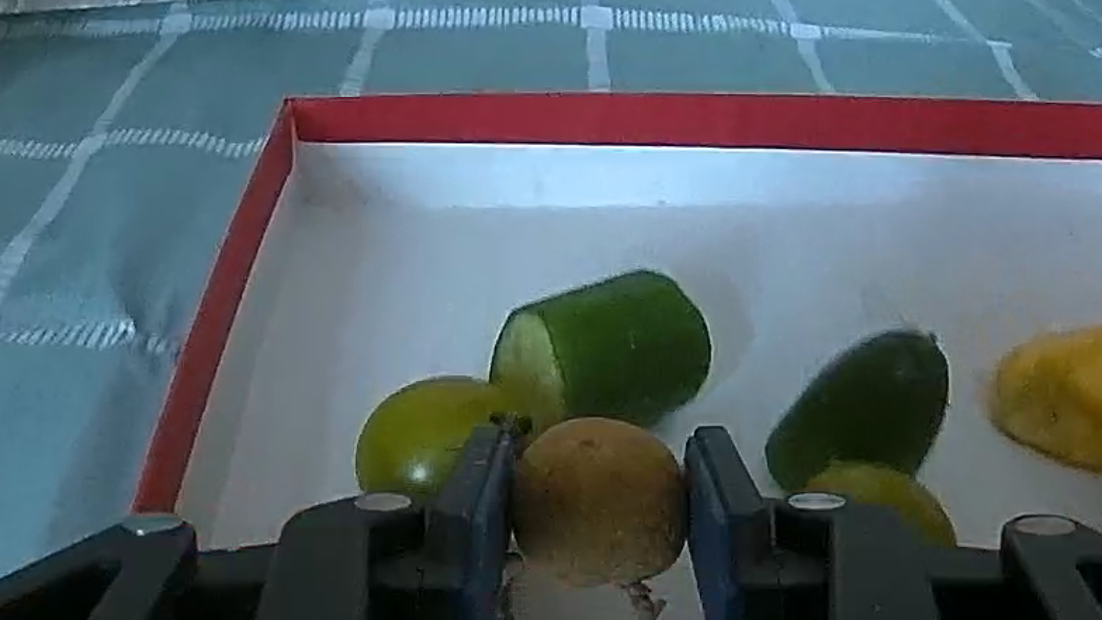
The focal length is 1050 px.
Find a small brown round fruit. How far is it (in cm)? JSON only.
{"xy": [595, 485], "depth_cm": 13.0}
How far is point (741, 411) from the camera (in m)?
0.24
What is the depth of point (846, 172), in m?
0.32
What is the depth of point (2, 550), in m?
0.19
